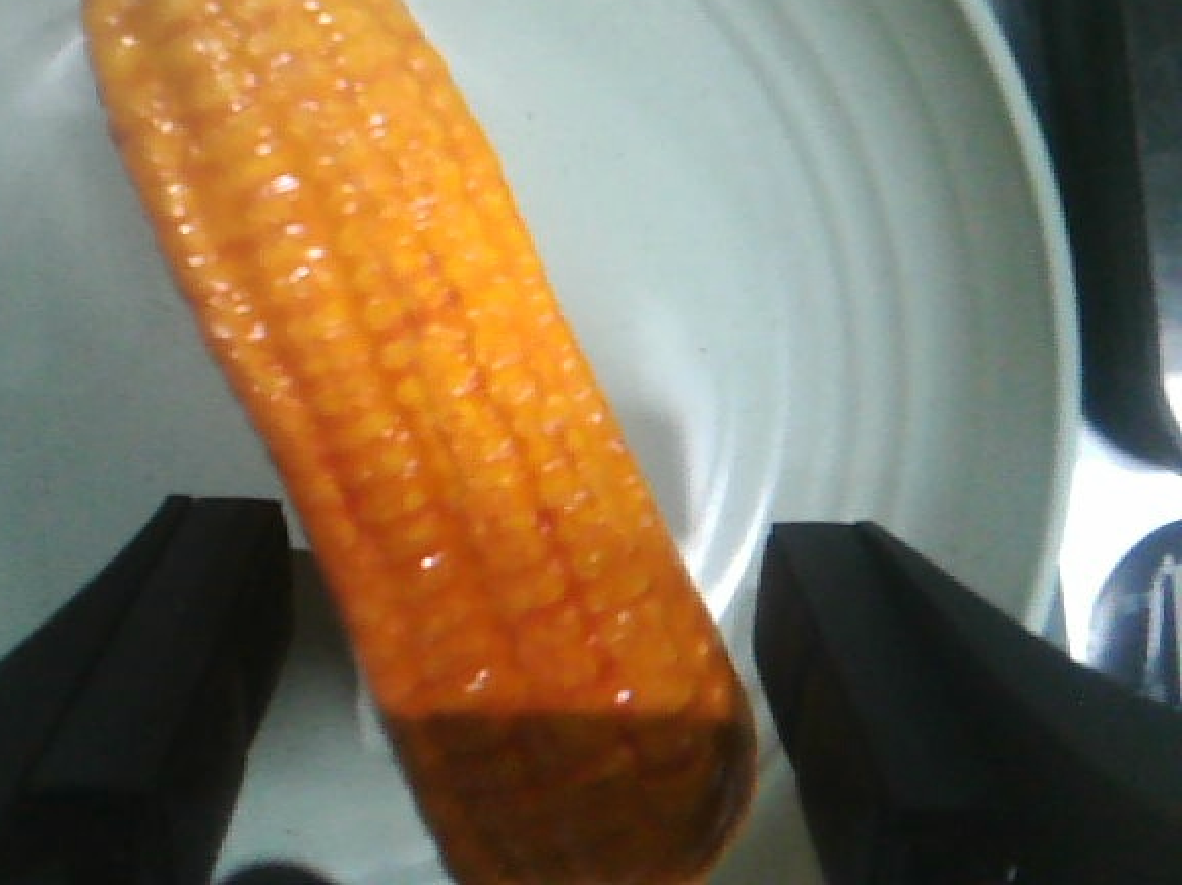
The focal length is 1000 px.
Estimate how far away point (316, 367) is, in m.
0.10
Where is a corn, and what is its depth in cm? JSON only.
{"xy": [348, 245], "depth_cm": 10.2}
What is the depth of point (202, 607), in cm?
8.9
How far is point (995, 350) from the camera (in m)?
0.14
